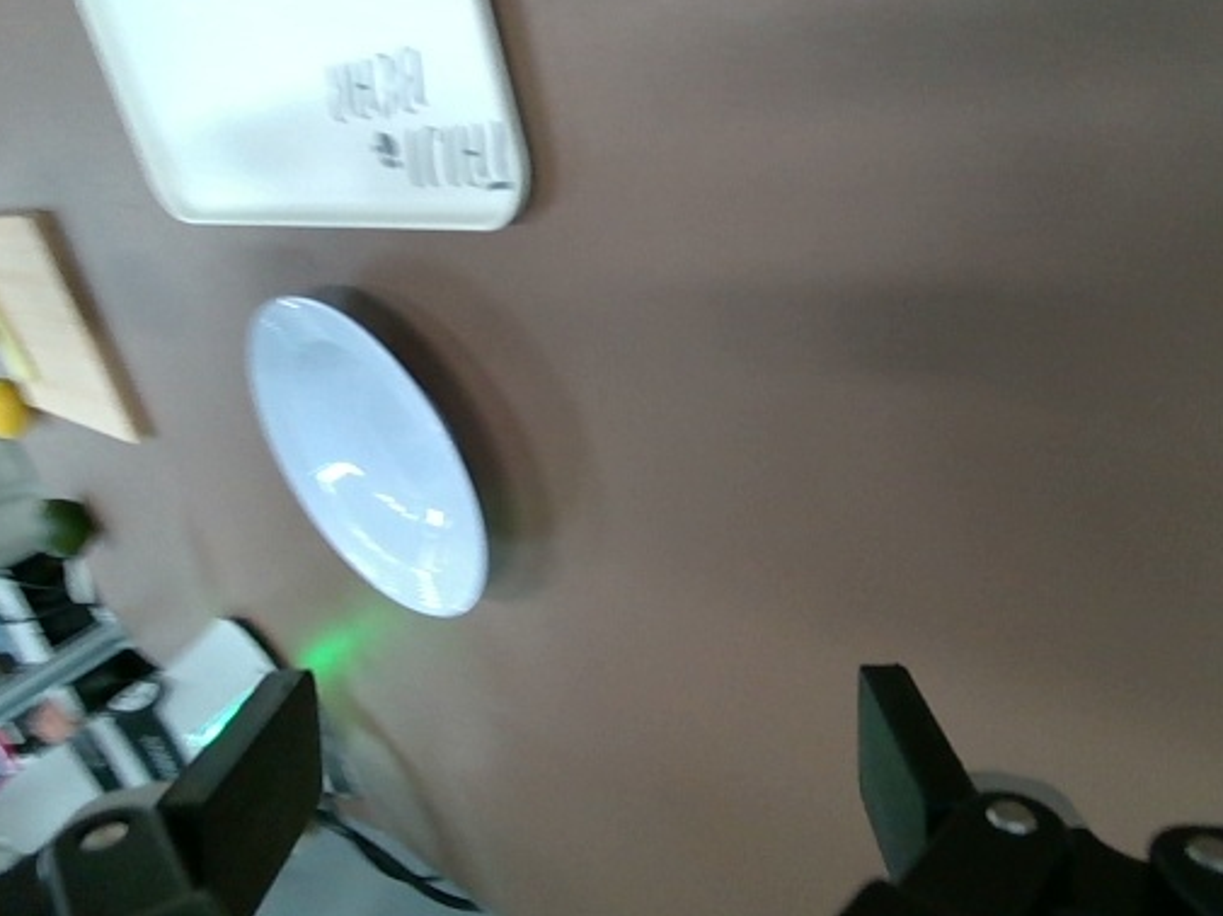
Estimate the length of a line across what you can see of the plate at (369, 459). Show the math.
Physical span ≈ 21.8 cm
Opposite edges: (268, 302), (466, 610)
Span in the image = √((466 − 268)² + (610 − 302)²) = 366 px
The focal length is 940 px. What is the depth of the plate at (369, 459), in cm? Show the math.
Distance from the camera = focal length × physical span / span in the image = 940 × 21.8 / 366 = 56.0 cm
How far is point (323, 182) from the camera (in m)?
0.527
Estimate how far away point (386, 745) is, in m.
0.883
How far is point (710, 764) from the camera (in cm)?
52.9
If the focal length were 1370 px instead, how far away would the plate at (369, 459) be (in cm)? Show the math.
Distance from the camera = focal length × physical span / span in the image = 1370 × 21.8 / 366 = 81.6 cm
